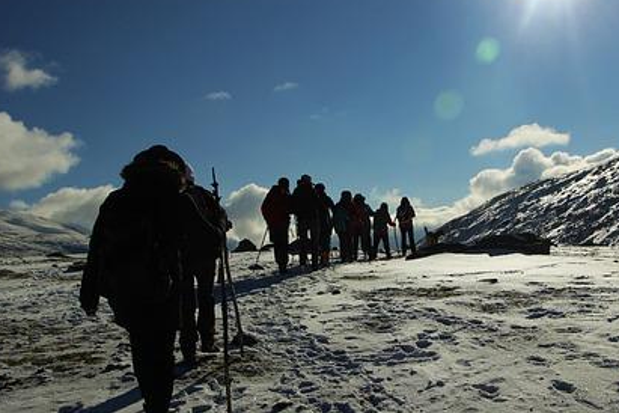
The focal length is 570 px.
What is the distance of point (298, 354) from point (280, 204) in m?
10.7

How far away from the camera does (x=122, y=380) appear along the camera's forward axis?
7477 mm

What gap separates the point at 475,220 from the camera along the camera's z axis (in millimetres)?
78166

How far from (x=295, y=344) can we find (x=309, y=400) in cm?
256

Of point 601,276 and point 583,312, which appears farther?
point 601,276

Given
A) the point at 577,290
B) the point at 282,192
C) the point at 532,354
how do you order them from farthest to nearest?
the point at 282,192 → the point at 577,290 → the point at 532,354

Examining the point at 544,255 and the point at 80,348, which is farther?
the point at 544,255

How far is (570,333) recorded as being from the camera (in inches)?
314

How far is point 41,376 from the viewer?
784 cm

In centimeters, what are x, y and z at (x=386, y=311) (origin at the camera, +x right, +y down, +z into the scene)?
(147, 199, 1083)

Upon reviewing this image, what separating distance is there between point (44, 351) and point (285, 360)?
4.13 m

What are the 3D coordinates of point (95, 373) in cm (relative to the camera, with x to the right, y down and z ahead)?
(-285, 223, 790)

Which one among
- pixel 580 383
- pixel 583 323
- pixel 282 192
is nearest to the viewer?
pixel 580 383

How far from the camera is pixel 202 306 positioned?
8.81 m

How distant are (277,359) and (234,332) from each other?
7.14 ft

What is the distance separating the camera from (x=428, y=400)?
5.83 m

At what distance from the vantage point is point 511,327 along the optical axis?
28.3 feet

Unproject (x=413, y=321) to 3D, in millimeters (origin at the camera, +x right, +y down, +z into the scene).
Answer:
(1770, 1957, 9641)

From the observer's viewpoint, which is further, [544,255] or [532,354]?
[544,255]

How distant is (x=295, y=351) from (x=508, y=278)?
8206 millimetres

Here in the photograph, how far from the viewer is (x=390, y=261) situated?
24620 mm

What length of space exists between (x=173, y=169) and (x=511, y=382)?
4.20 metres

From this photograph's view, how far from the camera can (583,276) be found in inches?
543
